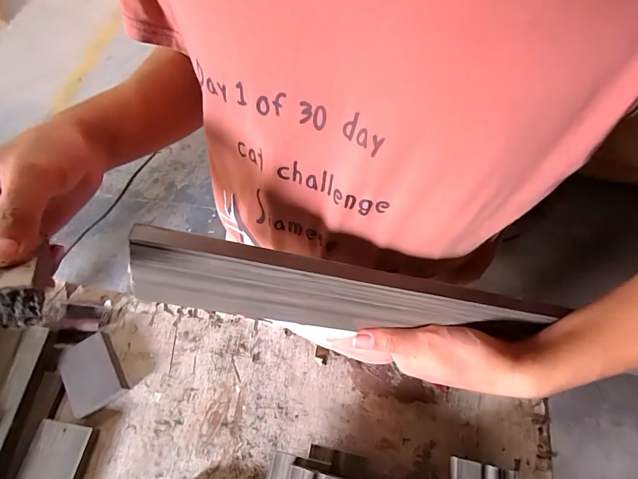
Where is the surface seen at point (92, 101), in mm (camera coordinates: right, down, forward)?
(-196, -119, 307)

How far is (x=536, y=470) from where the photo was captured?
0.48 metres

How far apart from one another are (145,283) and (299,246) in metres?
0.12

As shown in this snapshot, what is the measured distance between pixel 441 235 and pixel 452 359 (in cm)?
9.9

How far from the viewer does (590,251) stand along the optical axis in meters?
1.25

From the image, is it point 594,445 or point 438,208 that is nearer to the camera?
point 438,208

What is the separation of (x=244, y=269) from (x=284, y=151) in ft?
0.28

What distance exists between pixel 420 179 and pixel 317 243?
109 millimetres

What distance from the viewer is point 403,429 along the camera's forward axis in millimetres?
505

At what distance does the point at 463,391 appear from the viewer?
52.6cm

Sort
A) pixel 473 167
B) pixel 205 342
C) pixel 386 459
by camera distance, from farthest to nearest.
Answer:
pixel 205 342, pixel 386 459, pixel 473 167

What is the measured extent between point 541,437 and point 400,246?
431 mm

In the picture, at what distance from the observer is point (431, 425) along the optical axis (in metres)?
0.51

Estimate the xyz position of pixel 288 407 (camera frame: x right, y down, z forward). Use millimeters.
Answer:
(-45, 247, 523)

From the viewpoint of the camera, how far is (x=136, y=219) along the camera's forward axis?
1745 millimetres

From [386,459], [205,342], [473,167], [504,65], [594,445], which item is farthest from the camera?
[594,445]

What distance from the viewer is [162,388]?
541mm

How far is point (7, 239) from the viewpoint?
0.624ft

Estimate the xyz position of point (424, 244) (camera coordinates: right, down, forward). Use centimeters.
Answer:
(7.9, 0.3, 26.4)

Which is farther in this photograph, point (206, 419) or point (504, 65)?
point (206, 419)

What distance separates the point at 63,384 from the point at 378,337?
518 mm

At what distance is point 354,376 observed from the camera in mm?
537

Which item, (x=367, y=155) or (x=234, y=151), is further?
(x=234, y=151)
